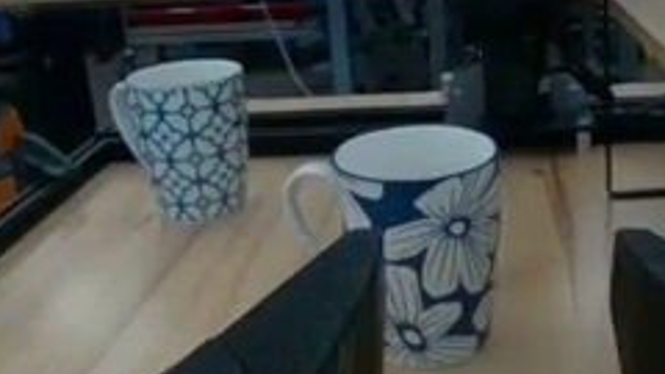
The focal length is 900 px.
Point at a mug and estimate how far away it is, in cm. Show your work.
Position in the image: (411, 173)
Endpoints: (393, 128), (393, 361)
Span in the image = 361 − 128 = 233 px
Actual span ≈ 11.9 cm
Depth = focal length × actual span ÷ span in the image = 900 × 11.9 ÷ 233 = 46.0 cm
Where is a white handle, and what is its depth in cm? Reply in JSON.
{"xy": [311, 170], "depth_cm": 46.0}
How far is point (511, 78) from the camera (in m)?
0.751
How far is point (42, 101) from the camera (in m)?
2.980
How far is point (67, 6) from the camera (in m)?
2.792
